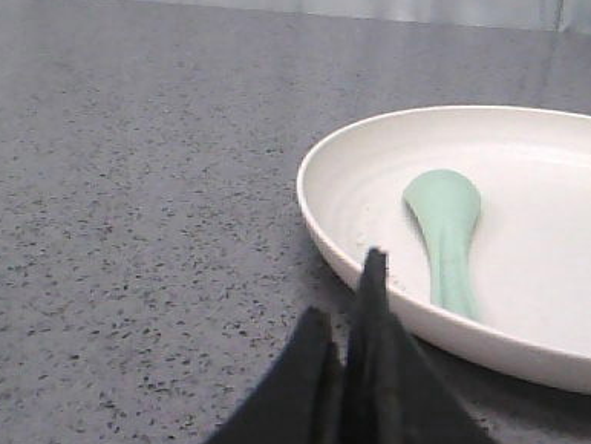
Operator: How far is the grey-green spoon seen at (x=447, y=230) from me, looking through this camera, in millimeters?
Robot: It's roughly 314 mm from the lens.
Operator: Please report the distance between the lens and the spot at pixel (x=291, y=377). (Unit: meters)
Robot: 0.098 m or so.
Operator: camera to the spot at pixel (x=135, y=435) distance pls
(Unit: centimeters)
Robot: Somewhere near 21.9 cm.
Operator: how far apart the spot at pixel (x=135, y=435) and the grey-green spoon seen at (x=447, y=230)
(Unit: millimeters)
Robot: My estimate is 155 mm.
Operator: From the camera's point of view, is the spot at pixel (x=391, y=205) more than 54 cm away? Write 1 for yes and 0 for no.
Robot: 0
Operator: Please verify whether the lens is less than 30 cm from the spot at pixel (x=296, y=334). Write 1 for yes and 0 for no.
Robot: 1
